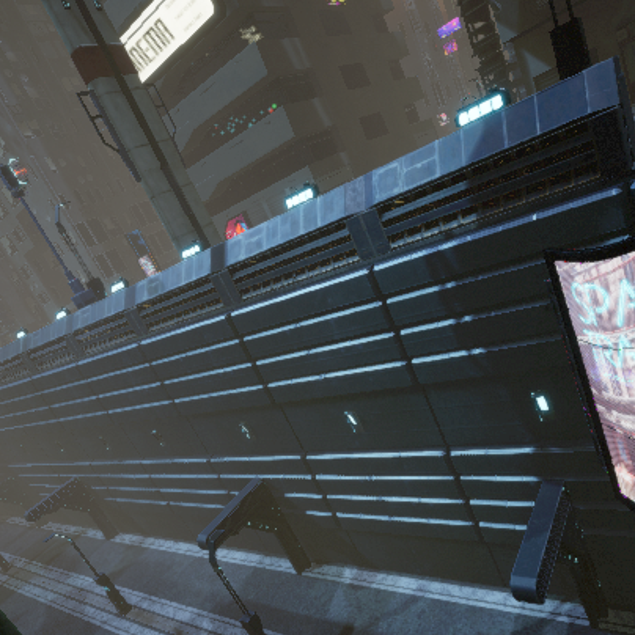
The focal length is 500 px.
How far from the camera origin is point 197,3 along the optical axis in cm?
2608

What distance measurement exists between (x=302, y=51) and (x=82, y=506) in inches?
1192

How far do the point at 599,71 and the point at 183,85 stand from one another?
2588 cm

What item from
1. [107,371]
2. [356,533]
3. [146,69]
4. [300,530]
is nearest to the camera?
[356,533]

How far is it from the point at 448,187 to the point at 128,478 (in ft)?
80.3

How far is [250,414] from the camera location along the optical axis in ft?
63.8

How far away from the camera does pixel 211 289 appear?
1817 cm

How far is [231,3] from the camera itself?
25.6 meters

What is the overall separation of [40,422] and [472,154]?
100ft

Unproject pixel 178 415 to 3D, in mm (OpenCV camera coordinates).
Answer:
(-6107, 4424, 22014)

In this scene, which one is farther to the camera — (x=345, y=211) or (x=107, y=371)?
(x=107, y=371)

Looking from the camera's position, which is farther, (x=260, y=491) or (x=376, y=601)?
(x=260, y=491)

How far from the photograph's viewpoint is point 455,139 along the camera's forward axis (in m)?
11.9

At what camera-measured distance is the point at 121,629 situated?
23.1m

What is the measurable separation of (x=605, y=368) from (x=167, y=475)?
2134cm

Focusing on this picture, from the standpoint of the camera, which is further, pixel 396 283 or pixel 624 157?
pixel 396 283

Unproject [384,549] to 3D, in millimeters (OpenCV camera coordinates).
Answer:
(2619, 9113, 18665)

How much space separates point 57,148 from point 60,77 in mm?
6785

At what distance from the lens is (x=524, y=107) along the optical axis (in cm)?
1090

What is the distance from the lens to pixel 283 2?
28.1m

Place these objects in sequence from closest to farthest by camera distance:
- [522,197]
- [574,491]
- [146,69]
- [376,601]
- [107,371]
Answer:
[522,197]
[574,491]
[376,601]
[107,371]
[146,69]

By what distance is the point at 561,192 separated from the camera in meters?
10.8

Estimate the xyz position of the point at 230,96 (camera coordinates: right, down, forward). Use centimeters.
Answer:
(-446, -1121, 2777)
